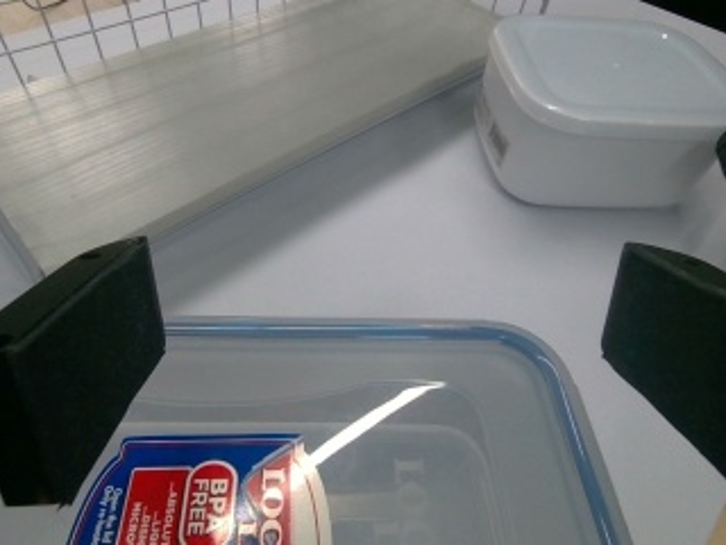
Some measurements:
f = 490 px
From where the picture was taken, the point at <370, 175> is about 294 millimetres away.
The point at <482, 509> has a depth from the camera of 180 millimetres.
Measured from the camera, the point at <586, 37> is 286 millimetres away.
The real-world distance between the point at <436, 44> and the point at <53, 51> is approximately 273 millimetres.
A string stretched from the point at <586, 37> to the point at <370, 175> would measure 147 millimetres.
The 3D distance between the point at <482, 509> and the point at <62, 137> comes to 280 millimetres.
The image puts the point at <62, 137> at a depth of 269 millimetres.
